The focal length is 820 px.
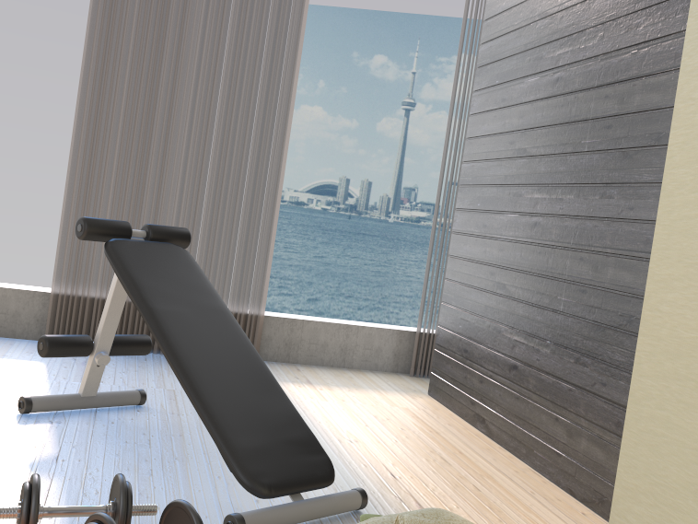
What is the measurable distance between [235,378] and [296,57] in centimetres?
246

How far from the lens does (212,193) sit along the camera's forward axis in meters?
4.48

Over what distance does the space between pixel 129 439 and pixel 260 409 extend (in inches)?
25.6

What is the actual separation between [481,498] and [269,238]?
2228mm

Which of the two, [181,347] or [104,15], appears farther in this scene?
[104,15]

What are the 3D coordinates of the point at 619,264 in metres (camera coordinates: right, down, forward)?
(0.94, 0.01, 2.81)

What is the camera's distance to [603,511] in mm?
2726

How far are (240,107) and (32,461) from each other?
8.02ft

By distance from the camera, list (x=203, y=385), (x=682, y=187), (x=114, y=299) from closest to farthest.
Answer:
(x=682, y=187) → (x=203, y=385) → (x=114, y=299)

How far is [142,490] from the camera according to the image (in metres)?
2.43

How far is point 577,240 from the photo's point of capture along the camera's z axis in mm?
3098

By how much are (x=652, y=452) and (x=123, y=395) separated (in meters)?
2.52

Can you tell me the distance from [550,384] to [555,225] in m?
0.64

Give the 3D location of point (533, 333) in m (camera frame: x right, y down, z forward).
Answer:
(0.76, 0.30, 3.35)

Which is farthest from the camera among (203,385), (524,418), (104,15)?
(104,15)

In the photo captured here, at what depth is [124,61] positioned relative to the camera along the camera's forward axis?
4.33 m

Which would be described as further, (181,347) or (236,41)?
(236,41)

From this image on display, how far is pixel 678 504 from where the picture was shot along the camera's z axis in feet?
3.57

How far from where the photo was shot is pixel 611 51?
9.94 feet

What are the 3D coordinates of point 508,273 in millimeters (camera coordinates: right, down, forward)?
(718, 50, 3639)

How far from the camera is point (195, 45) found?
4.43 meters

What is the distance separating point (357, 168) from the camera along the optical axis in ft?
114

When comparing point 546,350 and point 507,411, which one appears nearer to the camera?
point 546,350
